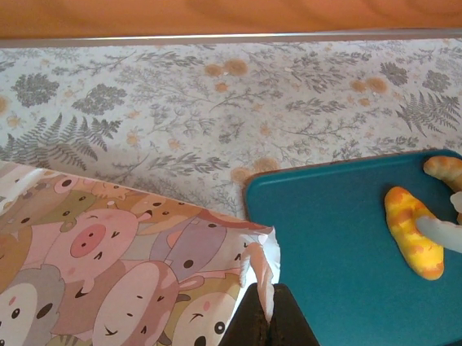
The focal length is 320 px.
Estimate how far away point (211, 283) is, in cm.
20.5
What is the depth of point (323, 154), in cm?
48.9
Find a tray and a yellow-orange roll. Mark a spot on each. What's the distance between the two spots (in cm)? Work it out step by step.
Tray: at (334, 263), depth ~ 40.6 cm
Yellow-orange roll: at (414, 232), depth ~ 40.5 cm
Difference across the image ~ 11.0 cm
Depth difference = 40.6 - 40.5 = 0.1 cm
Distance = sqrt(difference across the image**2 + depth difference**2) = sqrt(11.0**2 + 0.1**2) = 11.0 cm
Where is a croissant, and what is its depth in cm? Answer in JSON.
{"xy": [456, 173], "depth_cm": 47.3}
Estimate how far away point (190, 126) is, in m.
0.469
